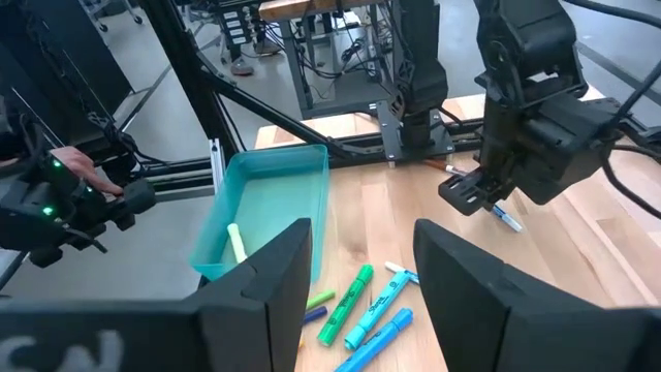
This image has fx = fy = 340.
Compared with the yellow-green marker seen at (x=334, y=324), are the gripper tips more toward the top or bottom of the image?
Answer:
Top.
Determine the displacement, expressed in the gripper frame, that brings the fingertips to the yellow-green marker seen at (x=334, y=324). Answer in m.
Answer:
Left by 0.01 meters, down by 0.26 meters, forward by 0.24 meters.
